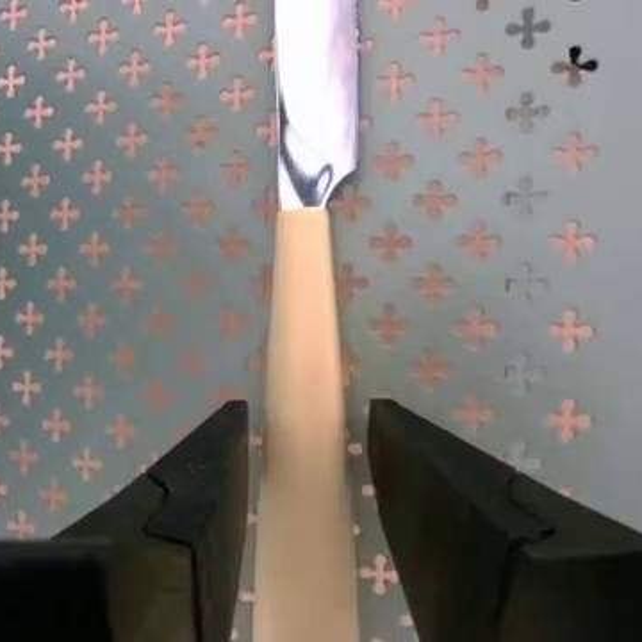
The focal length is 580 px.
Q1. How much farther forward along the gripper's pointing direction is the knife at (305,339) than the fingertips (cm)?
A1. 0.6 centimeters more.

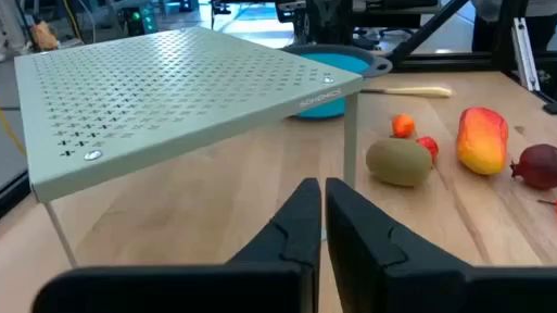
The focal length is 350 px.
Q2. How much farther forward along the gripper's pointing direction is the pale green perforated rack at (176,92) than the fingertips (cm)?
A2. 16.8 centimeters more.

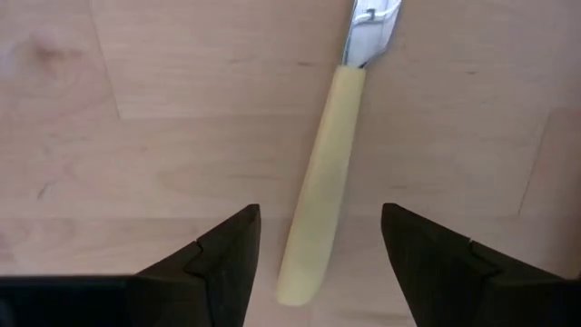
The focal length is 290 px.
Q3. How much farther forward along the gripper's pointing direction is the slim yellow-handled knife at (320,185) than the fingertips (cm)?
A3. 2.2 centimeters more.

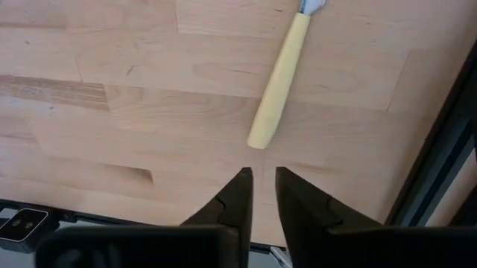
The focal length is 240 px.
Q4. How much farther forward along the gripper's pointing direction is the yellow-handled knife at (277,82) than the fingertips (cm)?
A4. 9.8 centimeters more.

